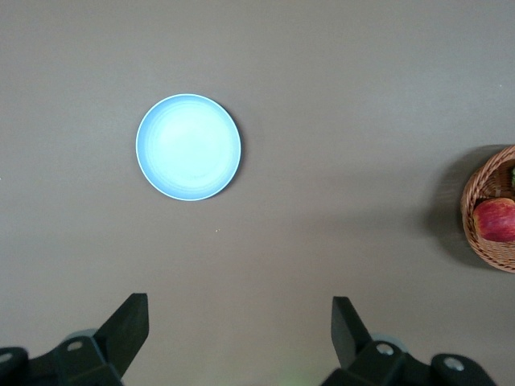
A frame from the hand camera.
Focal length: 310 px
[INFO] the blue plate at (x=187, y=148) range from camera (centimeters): 60.3
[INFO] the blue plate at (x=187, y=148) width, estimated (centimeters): 20.0
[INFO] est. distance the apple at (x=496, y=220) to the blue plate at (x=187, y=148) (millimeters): 546
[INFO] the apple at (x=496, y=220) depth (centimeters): 49.5
